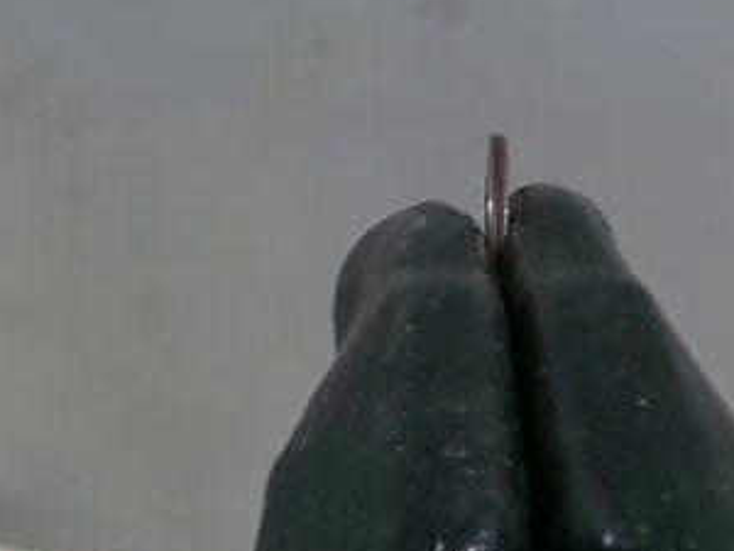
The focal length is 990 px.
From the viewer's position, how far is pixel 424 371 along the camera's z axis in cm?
6.6

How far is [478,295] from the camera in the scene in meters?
0.074

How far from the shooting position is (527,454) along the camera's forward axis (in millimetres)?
67

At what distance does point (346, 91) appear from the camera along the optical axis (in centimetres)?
56.5

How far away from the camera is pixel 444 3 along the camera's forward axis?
512 millimetres

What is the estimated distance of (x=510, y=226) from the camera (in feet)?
0.310

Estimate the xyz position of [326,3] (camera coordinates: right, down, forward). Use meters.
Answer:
(-0.023, -0.150, 0.535)

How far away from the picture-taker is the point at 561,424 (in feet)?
0.211

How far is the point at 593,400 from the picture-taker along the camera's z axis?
6.5 cm

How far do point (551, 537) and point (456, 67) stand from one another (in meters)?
0.492

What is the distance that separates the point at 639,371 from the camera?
2.61 inches

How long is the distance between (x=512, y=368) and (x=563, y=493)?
13 mm

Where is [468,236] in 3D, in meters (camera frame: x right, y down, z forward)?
(0.009, -0.004, 0.091)

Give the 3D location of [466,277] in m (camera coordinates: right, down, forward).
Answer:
(0.008, 0.000, 0.077)
